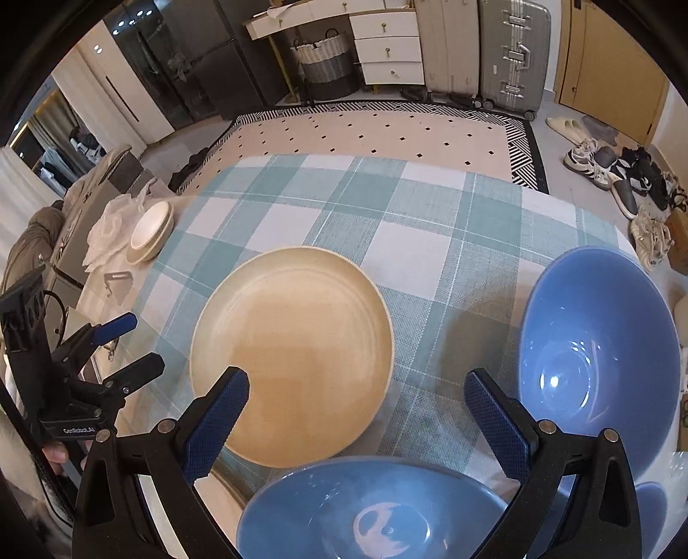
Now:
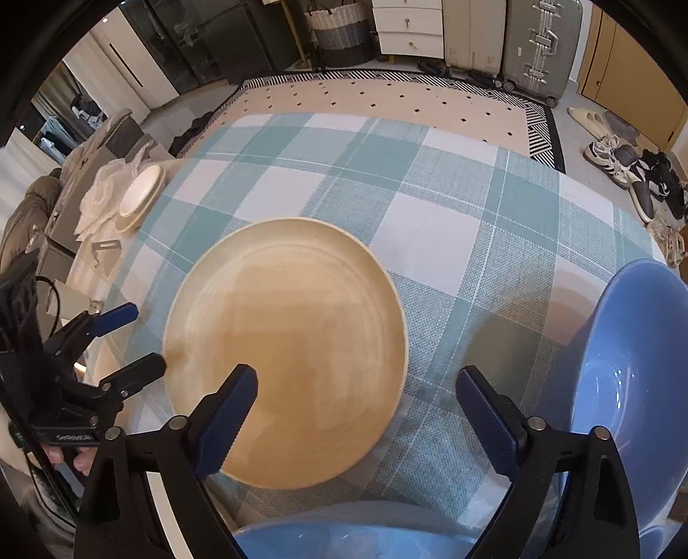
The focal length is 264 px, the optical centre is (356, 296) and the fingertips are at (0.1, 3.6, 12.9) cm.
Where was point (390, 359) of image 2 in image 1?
[381, 352]
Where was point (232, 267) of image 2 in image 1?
[246, 291]
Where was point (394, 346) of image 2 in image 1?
[384, 345]
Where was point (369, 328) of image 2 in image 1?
[362, 330]
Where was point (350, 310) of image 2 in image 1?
[347, 318]
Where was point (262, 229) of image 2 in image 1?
[271, 257]
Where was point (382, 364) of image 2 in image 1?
[375, 357]
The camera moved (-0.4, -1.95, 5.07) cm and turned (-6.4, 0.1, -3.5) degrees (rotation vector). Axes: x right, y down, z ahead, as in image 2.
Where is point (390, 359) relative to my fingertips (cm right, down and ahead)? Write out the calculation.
Same point in image 1: (381, 352)
Lens distortion: small
Corrected for the turn = (381, 352) rotated by (6.4, -0.1, 3.5) degrees = (378, 323)
Shift in y = 323 - 359 = -36 px
Pixels from centre = 323 - 296 = 27 px
Depth = (focal length × move down - pixels from centre × move ahead) / shift = (264 × (-1.95) - 27 × 5.07) / (-36) = (-514.8 - 136.89) / (-36) = -651.69 / (-36) = 18.1 cm
Right of the camera = (x - centre x) × depth / focal length = (390 - 356) × 18.1 / 264 = 2.3 cm
Down from the camera = (y - centre y) × depth / focal length = (359 - 296) × 18.1 / 264 = 4.3 cm
From the fingertips = (right, down, depth) - fingertips = (2.3, 4.3, 18.1) - (0.1, 3.6, 12.9) = (2.2, 0.7, 5.2) cm
Is that point where the fingertips would close? no
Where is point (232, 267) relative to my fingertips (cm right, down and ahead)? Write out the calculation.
Same point in image 1: (246, 291)
Lens distortion: too large to triangulate
Depth by eye ≈ 23.2 cm
Right of the camera ≈ -11.9 cm
Down from the camera ≈ -2.8 cm
From the fingertips = (right, down, depth) - fingertips = (-11.9, -2.8, 23.2) - (0.1, 3.6, 12.9) = (-12.0, -6.4, 10.3) cm
Is that point where the fingertips would close? no
